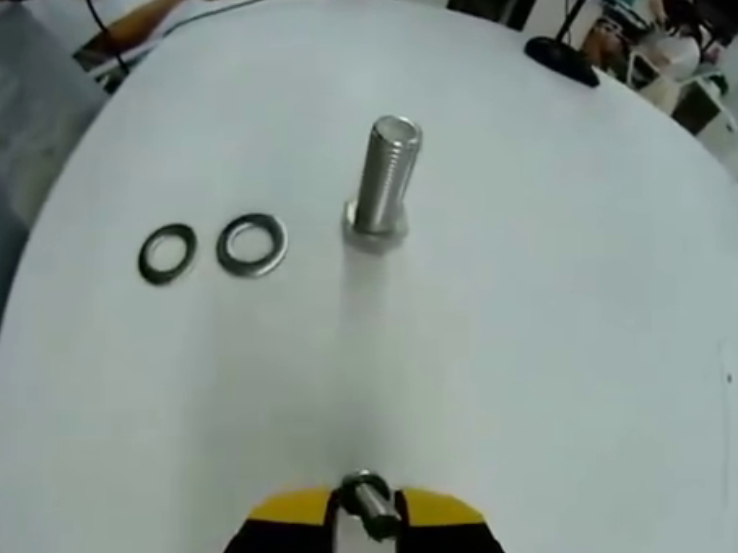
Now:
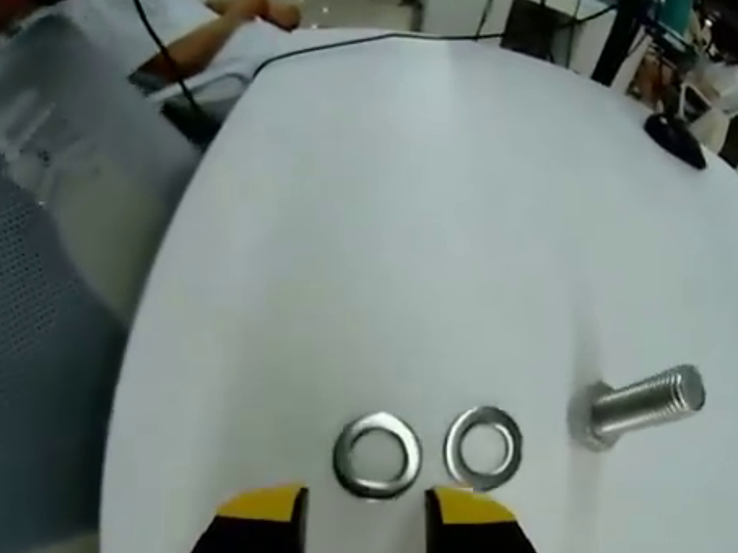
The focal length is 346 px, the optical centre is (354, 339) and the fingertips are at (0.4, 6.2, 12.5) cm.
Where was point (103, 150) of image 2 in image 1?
[56, 128]
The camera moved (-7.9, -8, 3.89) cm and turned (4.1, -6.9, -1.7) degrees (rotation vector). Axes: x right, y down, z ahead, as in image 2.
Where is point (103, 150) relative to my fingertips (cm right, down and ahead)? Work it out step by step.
Same point in image 1: (56, 128)
Lens distortion: too large to triangulate
Depth ≈ 14.5 cm
Right of the camera ≈ -15.3 cm
Down from the camera ≈ -11.5 cm
Offset = (right, down, depth) − fingertips = (-15.3, -11.5, 14.5) − (0.4, 6.2, 12.5) = (-15.7, -17.7, 2.0) cm
Between the fingers? no
